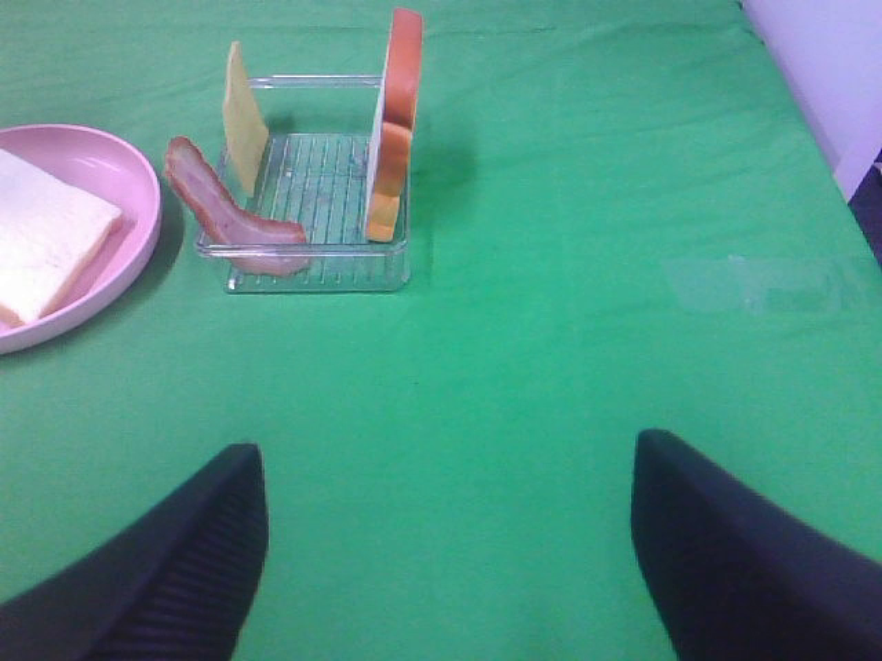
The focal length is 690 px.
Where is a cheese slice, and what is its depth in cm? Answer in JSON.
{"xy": [245, 131], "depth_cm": 51.8}
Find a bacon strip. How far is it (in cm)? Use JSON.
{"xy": [228, 223], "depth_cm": 44.8}
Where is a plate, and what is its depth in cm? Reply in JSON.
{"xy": [90, 159], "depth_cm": 52.9}
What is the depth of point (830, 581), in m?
0.073
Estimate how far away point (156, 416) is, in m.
0.404
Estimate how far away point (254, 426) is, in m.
0.400
